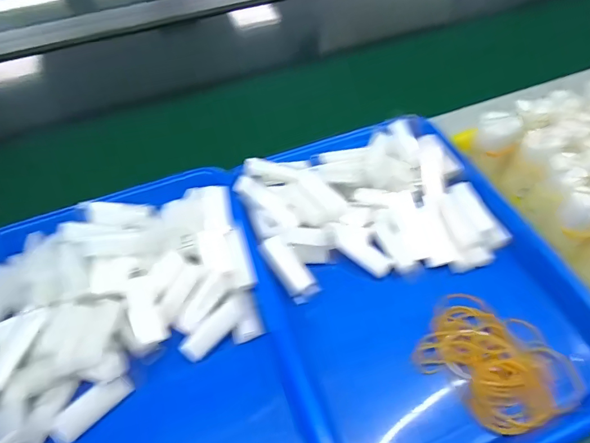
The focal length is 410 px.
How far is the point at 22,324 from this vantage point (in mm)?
319

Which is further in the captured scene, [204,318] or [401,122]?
[401,122]

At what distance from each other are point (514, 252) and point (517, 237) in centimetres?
1.4

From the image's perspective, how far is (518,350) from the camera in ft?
1.059

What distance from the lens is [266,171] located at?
0.410 m

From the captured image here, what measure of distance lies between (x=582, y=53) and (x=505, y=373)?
1.941m

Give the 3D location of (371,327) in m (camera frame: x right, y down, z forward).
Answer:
(0.071, 0.098, 0.376)

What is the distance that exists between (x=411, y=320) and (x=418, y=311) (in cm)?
1.0

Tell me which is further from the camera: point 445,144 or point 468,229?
point 445,144

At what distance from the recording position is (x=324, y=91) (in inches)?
88.25

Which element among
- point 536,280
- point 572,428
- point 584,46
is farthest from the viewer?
point 584,46

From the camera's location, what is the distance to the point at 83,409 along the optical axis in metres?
0.299

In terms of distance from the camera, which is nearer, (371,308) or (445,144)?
(371,308)

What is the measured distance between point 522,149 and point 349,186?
172 mm

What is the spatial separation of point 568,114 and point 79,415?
501mm

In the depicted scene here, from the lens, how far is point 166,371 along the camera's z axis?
1.112ft

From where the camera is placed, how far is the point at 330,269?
0.376 meters

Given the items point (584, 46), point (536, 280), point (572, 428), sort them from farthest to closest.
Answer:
point (584, 46) → point (536, 280) → point (572, 428)

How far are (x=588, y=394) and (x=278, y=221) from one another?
0.282 meters

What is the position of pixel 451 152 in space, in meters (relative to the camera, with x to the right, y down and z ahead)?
(0.162, -0.072, 0.421)

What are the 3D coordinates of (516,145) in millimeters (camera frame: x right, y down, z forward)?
(219, -75, 401)

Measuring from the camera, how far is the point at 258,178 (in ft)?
1.345

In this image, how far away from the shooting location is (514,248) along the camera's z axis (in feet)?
1.197
